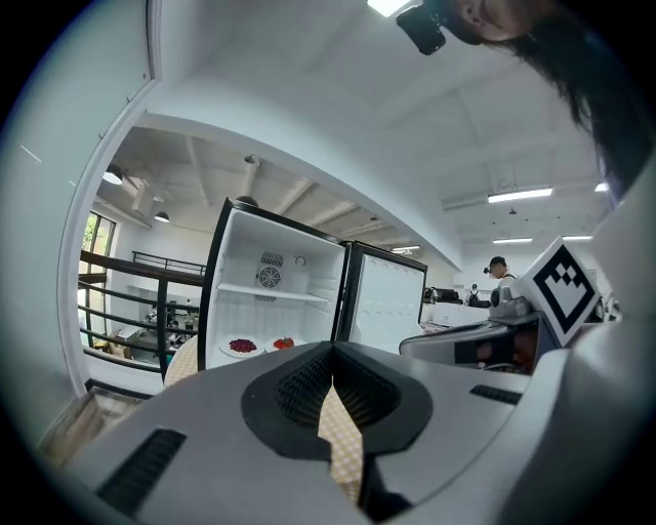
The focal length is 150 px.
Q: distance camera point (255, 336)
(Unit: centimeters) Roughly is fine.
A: 53 cm
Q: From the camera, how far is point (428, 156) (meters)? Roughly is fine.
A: 2.31 m
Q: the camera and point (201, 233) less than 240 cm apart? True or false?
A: false
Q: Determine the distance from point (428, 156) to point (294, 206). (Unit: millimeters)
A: 3750 mm
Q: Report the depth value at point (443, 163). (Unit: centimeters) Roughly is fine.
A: 235 cm
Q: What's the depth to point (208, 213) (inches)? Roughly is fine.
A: 169 in
